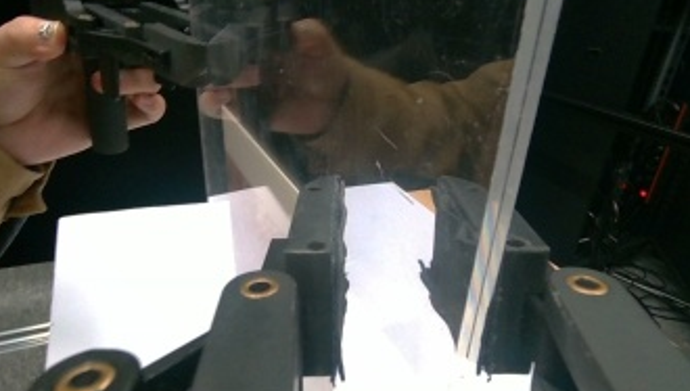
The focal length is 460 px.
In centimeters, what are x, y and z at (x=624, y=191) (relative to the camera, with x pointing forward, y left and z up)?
(184.9, -115.7, 1.8)

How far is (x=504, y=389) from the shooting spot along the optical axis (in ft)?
1.299

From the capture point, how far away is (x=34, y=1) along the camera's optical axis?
0.267 meters

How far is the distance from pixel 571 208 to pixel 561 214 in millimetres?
45

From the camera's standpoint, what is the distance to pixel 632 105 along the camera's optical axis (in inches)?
70.71

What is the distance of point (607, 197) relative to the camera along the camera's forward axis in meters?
1.781

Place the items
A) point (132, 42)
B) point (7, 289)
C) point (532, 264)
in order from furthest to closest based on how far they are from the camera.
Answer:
point (7, 289) → point (132, 42) → point (532, 264)

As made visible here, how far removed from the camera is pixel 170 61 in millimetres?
238

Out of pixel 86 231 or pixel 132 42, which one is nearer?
pixel 132 42

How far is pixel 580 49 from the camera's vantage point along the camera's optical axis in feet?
4.982

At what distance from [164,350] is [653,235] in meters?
2.024

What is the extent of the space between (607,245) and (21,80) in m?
2.006

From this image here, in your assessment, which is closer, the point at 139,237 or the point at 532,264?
the point at 532,264

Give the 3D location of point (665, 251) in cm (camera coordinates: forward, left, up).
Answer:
(174.0, -125.3, -22.0)

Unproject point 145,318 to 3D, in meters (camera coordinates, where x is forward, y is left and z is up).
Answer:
(0.428, 0.185, -0.114)

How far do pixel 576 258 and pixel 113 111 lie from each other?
5.783 feet

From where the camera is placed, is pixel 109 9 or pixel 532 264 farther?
pixel 109 9

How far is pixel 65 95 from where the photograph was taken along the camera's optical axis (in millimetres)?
323

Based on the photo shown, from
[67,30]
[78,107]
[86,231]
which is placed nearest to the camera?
[67,30]

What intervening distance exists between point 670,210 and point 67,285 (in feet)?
6.636

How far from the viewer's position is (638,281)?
1824 millimetres

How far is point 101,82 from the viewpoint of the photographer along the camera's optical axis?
0.275 metres

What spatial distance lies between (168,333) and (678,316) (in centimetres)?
190.1
